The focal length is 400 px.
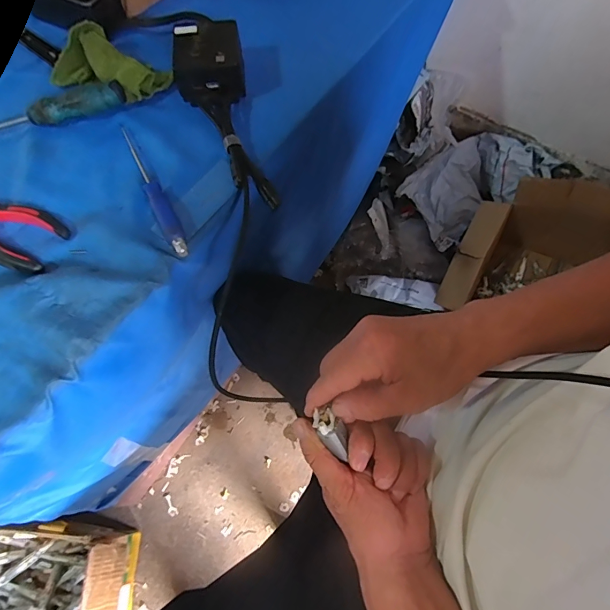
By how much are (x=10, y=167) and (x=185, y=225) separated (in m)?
0.218

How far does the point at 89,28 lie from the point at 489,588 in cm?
67.7

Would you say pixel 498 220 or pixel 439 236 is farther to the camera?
pixel 439 236

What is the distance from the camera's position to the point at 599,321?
0.280 metres

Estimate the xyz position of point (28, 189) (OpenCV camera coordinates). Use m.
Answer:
(-0.293, -0.122, 0.430)

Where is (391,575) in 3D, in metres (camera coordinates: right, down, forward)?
(0.060, 0.187, 0.272)

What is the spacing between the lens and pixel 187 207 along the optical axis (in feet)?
1.378

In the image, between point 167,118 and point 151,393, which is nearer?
point 167,118

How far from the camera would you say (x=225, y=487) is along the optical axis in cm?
89.5

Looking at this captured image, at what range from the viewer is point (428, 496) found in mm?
309

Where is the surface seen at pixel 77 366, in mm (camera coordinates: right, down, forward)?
(-201, 54, 356)

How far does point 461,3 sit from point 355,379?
81.4cm

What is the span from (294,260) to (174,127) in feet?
1.094

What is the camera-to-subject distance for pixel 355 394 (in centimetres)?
27.6

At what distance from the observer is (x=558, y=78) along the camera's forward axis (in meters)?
0.775

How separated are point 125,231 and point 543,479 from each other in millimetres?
404

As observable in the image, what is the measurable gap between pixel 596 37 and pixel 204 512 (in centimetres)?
118.5

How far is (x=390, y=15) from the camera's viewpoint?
553 mm

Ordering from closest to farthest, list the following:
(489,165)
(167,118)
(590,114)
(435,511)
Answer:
1. (435,511)
2. (167,118)
3. (590,114)
4. (489,165)

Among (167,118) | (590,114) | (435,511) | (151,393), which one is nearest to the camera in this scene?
(435,511)

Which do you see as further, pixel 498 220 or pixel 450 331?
pixel 498 220

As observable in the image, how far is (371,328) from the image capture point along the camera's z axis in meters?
0.263

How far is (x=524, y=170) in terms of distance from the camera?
884 mm
